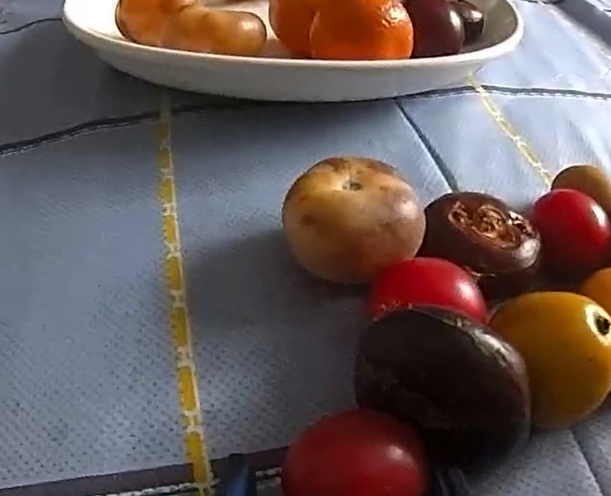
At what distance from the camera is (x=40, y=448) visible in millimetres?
124

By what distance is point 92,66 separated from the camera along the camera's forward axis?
0.890 feet

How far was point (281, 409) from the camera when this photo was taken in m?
0.137

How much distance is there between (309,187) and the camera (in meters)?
0.158

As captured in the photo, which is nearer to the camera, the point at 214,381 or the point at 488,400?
the point at 488,400

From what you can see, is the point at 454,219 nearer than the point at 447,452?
No

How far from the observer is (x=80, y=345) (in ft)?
0.486

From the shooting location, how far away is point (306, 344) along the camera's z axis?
15.2cm

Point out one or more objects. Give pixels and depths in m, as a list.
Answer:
- red tomato (354, 479): 0.098 m

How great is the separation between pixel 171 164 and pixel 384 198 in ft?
0.313

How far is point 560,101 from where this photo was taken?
0.907 ft

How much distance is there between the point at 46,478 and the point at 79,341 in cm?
4.3

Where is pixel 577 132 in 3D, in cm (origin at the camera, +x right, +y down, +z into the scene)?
(13.9, -6.5, 25.3)

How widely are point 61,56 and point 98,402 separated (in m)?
0.234

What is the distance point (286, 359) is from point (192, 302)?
35 millimetres

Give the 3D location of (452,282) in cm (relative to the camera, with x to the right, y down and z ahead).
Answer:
(3.8, 0.9, 13.8)

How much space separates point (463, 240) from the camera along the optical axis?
15.8cm

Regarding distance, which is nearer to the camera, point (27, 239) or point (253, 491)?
point (253, 491)
